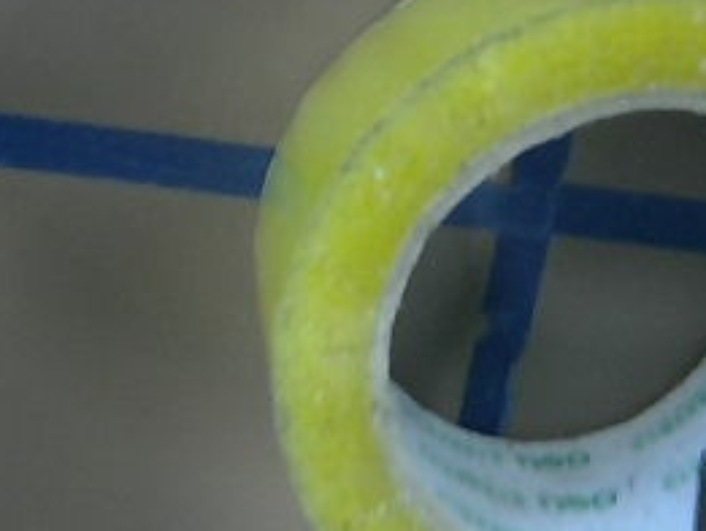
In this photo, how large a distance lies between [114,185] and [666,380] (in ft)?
0.370

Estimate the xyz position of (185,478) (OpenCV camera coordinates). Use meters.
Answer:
(-0.033, 0.041, 0.249)

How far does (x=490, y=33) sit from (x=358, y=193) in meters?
0.029

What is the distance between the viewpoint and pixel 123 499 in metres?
0.248

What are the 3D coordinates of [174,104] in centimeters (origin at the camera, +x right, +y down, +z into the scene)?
(-3.2, -2.9, 22.4)

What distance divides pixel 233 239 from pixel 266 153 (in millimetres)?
18

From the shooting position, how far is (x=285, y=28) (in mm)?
222

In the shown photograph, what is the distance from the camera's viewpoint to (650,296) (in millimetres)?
247

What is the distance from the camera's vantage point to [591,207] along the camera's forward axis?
0.240 meters

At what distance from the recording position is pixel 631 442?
0.817 feet

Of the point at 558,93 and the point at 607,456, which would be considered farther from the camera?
the point at 607,456

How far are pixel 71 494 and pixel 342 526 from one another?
0.071 meters

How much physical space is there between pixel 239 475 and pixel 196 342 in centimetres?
2.9

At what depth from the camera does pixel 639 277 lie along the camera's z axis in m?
0.246

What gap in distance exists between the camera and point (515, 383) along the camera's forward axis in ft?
0.821

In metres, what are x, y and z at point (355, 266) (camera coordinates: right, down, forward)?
(0.000, 0.000, 0.186)

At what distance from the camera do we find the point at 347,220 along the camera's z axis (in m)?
0.183

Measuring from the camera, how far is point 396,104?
180 millimetres

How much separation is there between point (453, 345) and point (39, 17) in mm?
99
